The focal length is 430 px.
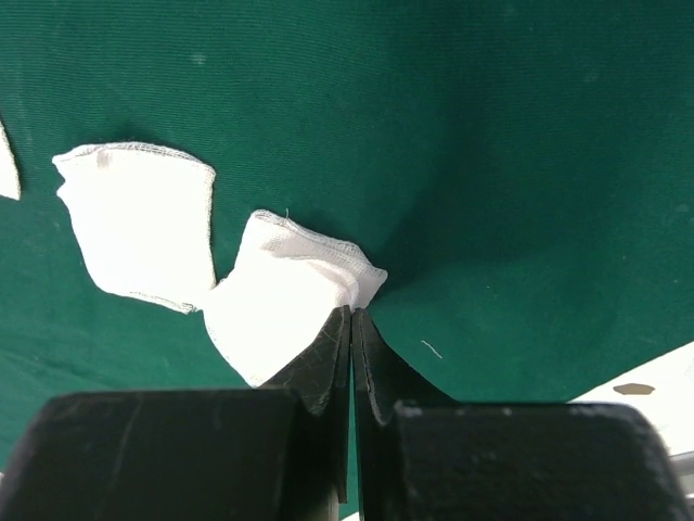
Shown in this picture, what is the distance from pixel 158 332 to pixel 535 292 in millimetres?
161

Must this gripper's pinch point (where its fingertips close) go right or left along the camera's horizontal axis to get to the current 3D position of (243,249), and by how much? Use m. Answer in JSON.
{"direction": "left", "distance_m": 0.038}

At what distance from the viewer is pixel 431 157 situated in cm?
11.4

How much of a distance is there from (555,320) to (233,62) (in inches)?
4.98

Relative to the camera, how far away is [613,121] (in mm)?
99

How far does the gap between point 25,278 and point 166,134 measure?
11.8cm

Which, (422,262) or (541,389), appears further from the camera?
(541,389)

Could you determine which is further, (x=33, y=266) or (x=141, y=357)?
(x=141, y=357)

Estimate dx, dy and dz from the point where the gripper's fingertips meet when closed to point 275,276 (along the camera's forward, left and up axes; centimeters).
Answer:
(0.1, 2.7, 1.5)

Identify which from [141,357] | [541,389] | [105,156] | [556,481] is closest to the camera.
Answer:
[556,481]

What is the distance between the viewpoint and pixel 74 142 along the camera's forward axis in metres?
0.13

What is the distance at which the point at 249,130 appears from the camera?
0.382ft

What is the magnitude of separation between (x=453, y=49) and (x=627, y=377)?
13.8cm

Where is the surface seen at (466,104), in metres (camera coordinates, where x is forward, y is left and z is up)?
(0.102, -0.027, 0.039)

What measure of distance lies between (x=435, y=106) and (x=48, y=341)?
0.749 feet

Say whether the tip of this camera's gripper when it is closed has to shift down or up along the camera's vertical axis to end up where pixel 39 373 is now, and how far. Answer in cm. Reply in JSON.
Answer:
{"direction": "down", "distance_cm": 4.5}

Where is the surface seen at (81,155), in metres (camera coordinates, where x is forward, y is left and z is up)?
(0.129, 0.084, 0.034)

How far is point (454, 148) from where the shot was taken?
11.1 cm

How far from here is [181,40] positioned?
103mm

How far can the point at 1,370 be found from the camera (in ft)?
0.84

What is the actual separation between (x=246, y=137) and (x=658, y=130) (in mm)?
103

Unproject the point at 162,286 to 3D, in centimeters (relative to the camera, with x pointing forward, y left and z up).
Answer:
(16.9, 7.7, -0.7)

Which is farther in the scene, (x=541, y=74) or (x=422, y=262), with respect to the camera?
(x=422, y=262)

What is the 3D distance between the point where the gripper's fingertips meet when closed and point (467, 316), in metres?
0.04

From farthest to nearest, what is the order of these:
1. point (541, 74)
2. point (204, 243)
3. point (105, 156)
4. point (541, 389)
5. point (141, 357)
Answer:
1. point (141, 357)
2. point (541, 389)
3. point (204, 243)
4. point (105, 156)
5. point (541, 74)

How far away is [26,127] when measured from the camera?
0.13 metres

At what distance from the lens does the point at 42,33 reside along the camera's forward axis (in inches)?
4.25
